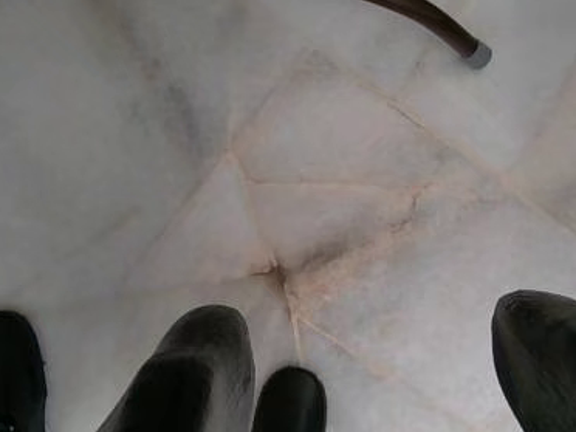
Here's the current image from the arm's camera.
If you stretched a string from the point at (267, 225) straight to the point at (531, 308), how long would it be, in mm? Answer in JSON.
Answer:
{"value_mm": 579}
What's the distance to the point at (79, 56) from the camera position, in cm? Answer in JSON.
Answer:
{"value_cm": 70.0}
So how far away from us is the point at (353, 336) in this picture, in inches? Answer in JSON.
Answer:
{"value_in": 25.3}
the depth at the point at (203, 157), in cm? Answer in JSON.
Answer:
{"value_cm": 67.9}
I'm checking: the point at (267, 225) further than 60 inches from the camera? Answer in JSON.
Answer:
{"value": false}
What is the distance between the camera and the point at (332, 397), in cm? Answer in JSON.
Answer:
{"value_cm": 63.4}
